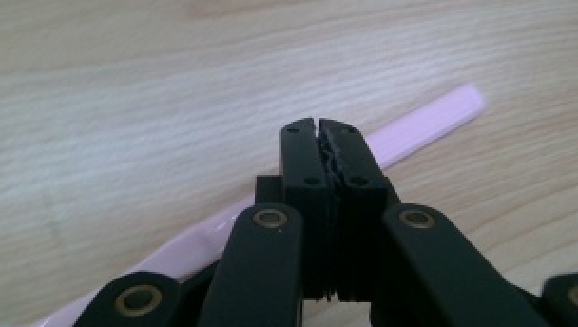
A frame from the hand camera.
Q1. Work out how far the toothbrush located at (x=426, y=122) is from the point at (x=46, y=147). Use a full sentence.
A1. distance from the toothbrush located at (x=426, y=122) to the point at (x=46, y=147) is roughly 12.2 centimetres

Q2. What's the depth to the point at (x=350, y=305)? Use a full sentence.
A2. The point at (x=350, y=305) appears at a camera distance of 12.9 centimetres.

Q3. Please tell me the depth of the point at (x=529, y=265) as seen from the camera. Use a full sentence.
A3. From where the picture was taken, the point at (x=529, y=265) is about 14.3 centimetres away.

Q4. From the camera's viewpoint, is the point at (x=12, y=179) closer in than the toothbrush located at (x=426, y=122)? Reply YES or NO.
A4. YES.

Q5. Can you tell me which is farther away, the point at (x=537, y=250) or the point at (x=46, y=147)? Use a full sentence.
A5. Ranking the point at (x=537, y=250) and the point at (x=46, y=147) by depth, the farther comes out as the point at (x=537, y=250).

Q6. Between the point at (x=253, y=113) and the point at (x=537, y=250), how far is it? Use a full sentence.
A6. The straight-line distance between the point at (x=537, y=250) and the point at (x=253, y=113) is 10.7 centimetres.

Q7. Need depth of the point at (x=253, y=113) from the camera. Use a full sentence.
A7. Along the camera's viewing axis, the point at (x=253, y=113) is 13.2 centimetres out.

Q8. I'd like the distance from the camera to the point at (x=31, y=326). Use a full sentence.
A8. The image puts the point at (x=31, y=326) at a depth of 11.2 centimetres.

